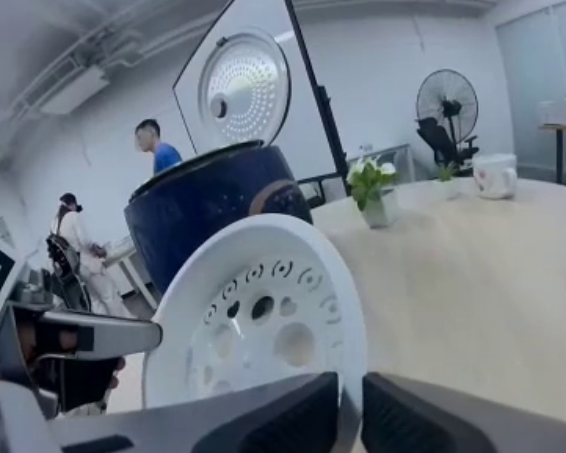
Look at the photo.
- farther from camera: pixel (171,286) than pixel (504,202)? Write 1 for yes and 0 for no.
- 0
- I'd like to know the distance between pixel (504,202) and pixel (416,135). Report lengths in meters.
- approximately 3.3 meters
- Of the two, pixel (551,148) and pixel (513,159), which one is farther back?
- pixel (551,148)
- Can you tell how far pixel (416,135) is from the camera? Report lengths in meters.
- approximately 3.0 meters
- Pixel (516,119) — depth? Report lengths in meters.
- approximately 2.5 meters
